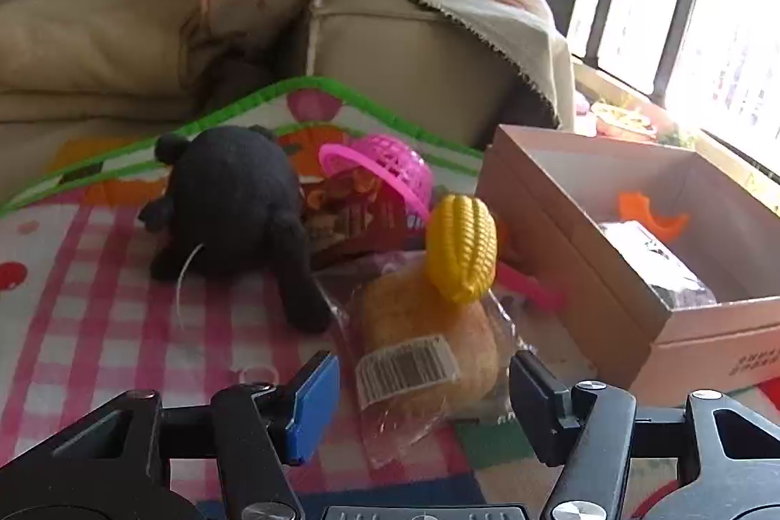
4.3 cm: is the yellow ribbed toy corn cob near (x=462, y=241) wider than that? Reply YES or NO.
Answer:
NO
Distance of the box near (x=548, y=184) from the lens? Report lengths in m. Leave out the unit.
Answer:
0.286
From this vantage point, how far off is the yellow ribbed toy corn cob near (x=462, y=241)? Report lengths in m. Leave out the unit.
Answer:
0.215
